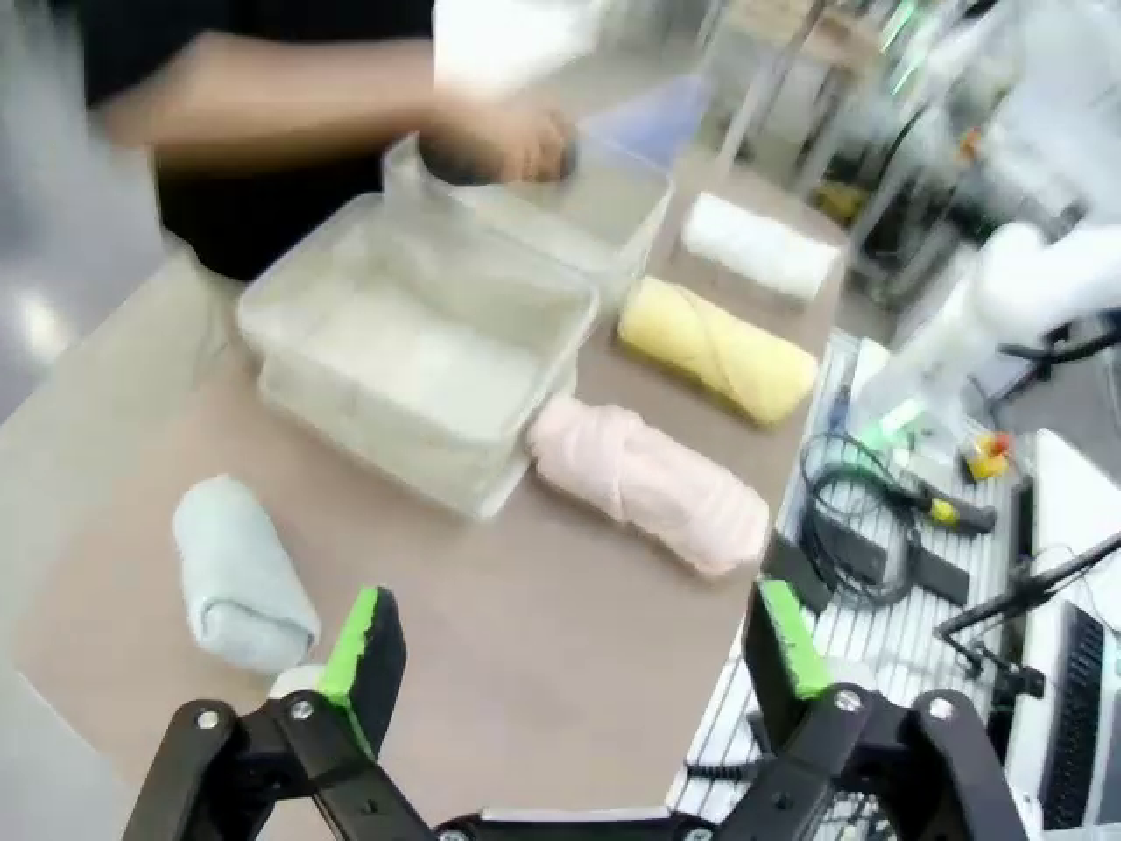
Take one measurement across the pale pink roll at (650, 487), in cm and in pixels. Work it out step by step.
Real size ≈ 8.4 cm
Opposite edges: (630, 521), (677, 443)
Size in pixels = sqrt((677 - 630)^2 + (521 - 443)^2) = 91 px
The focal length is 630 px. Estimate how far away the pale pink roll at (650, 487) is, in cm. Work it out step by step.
Depth = focal length * real size / size in pixels = 630 * 8.4 / 91 = 58.2 cm
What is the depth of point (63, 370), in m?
1.428
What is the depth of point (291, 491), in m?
0.551
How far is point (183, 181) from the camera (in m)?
0.570
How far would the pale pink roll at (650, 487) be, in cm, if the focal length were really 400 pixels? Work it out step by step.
Depth = focal length * real size / size in pixels = 400 * 8.4 / 91 = 36.9 cm
